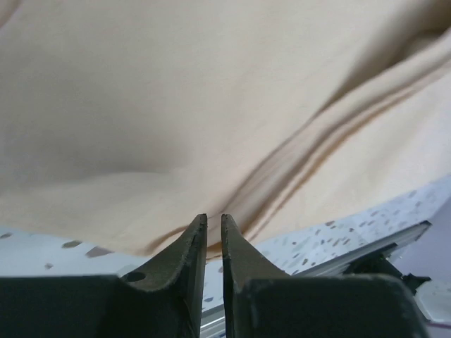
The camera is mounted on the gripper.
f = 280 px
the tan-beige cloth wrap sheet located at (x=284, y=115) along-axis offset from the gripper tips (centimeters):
8.2
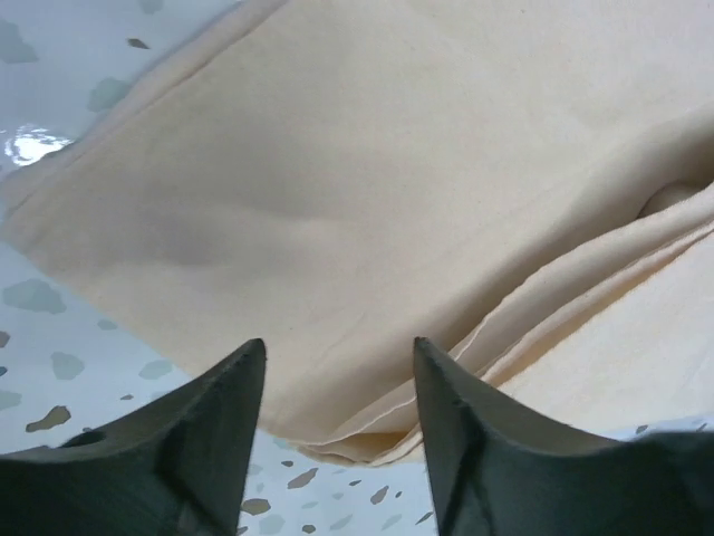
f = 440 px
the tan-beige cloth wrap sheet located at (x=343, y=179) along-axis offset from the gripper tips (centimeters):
6.9
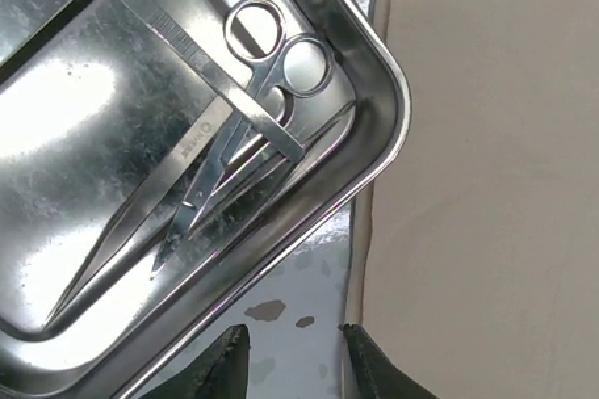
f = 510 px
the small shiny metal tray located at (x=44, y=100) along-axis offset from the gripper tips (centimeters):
10.6
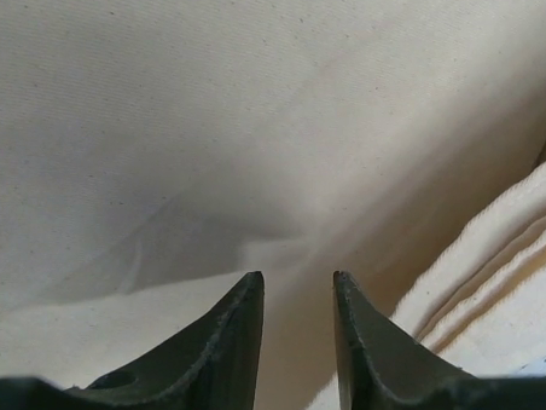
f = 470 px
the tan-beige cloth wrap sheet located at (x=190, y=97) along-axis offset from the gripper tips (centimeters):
1.4
